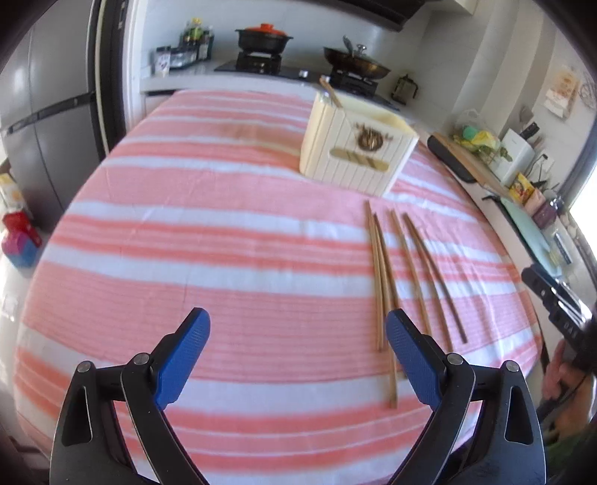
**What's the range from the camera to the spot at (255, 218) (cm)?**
Approx. 26.8 cm.

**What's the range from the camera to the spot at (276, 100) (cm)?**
Approx. 59.8 cm.

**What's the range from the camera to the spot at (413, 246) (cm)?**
Approx. 30.9 cm.

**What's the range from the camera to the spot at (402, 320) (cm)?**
Approx. 9.6 cm.

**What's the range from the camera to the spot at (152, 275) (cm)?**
Approx. 19.1 cm.

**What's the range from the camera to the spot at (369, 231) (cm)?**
Approx. 30.5 cm.

